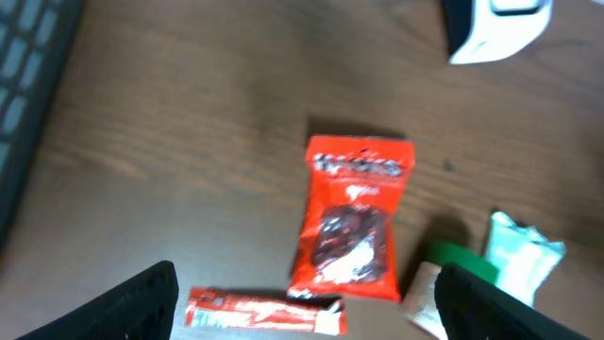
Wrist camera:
Suppose the mint wipes pack stays put and the gripper edges right from the camera's view. Does the gap between them shrink?
[A] yes
[B] no
A

If you push the mint wipes pack sideways from its right side, as seen from the camera, does it move toward the gripper or away from the gripper?
[A] toward the gripper
[B] away from the gripper
A

